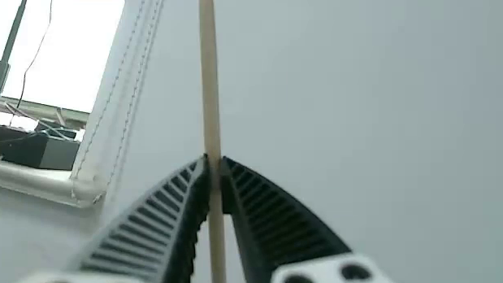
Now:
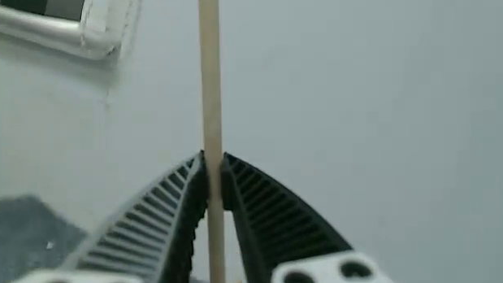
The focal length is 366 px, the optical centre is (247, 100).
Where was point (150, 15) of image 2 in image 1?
[134, 164]
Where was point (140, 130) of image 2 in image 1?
hidden
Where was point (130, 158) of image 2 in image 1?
out of view
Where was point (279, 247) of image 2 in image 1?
on the gripper
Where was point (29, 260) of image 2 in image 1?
out of view
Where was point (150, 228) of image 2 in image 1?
on the gripper
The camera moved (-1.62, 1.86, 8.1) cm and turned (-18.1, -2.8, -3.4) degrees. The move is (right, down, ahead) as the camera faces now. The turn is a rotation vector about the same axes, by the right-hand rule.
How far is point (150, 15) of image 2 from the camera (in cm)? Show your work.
In image 1: (134, 164)
Lens distortion: small
With the camera's turn undone = (134, 164) rotated by (18.1, 2.8, 3.4) degrees = (154, 41)
Shift in y = 41 - 15 = 26 px
Pixels from centre = 41 - 100 = -59 px
Depth = (focal length * move down - pixels from centre * move ahead) / shift = (366 * 1.86 - (-59) * 8.1) / 26 = (680.76 - (-477.9)) / 26 = 1158.66 / 26 = 44.6 cm
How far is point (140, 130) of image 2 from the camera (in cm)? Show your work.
In image 1: hidden, so can't triangulate
Depth by eye ≈ 46.5 cm
